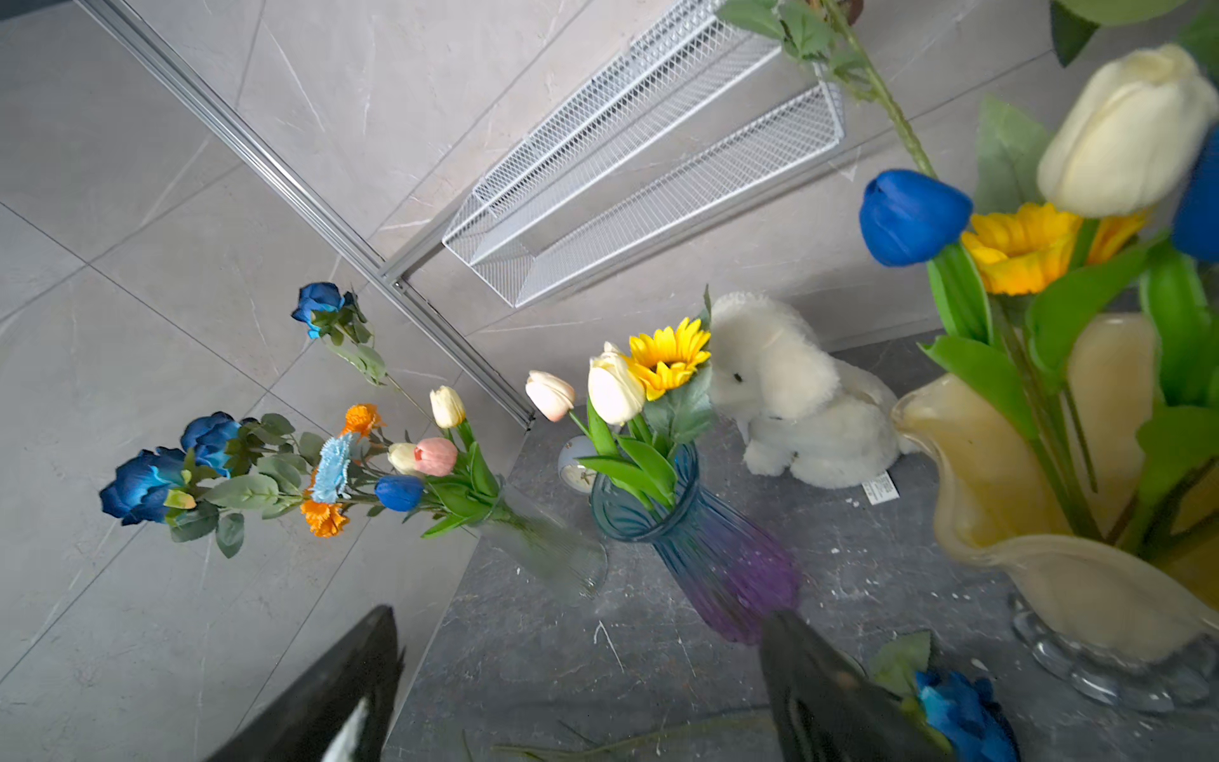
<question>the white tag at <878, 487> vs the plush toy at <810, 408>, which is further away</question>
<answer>The white tag is deeper.</answer>
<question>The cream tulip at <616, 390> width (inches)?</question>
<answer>About 1.3 inches across.</answer>
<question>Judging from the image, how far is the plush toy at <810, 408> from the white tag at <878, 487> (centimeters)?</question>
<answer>Straight line: 15.5 centimeters.</answer>
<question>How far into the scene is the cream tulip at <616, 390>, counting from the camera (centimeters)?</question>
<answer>Estimated at 28.0 centimeters.</answer>
